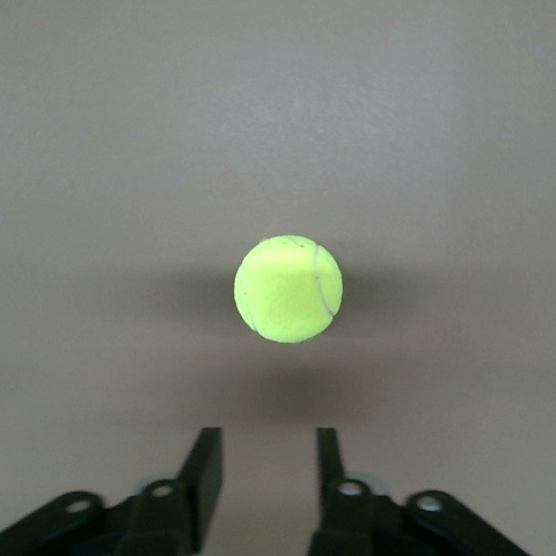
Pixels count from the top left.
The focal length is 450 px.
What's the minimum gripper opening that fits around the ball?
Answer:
The width across the ball works out to 64 millimetres.
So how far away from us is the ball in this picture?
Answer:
In camera coordinates, the ball has a depth of 252 millimetres.
